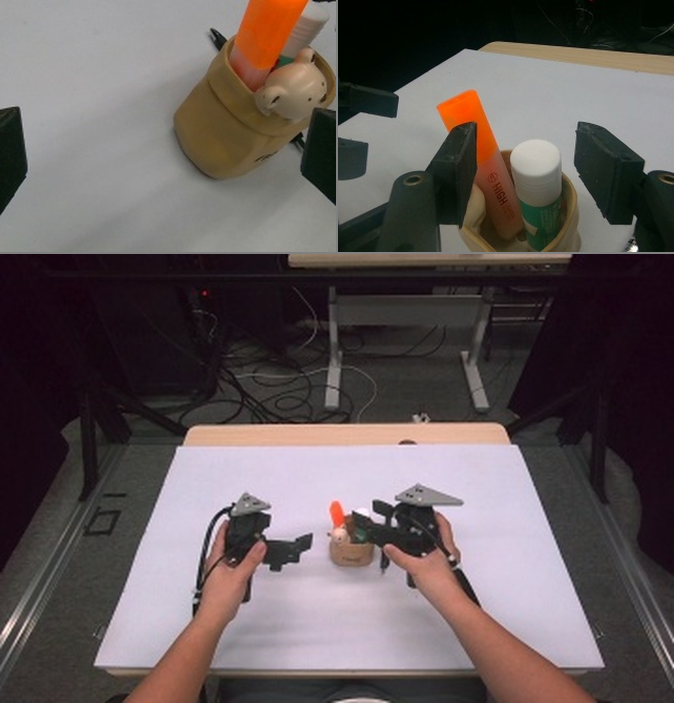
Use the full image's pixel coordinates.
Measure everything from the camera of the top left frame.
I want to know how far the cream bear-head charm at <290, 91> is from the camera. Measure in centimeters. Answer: 13.2 cm
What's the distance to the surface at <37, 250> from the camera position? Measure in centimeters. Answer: 15.3 cm
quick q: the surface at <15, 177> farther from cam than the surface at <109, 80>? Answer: no
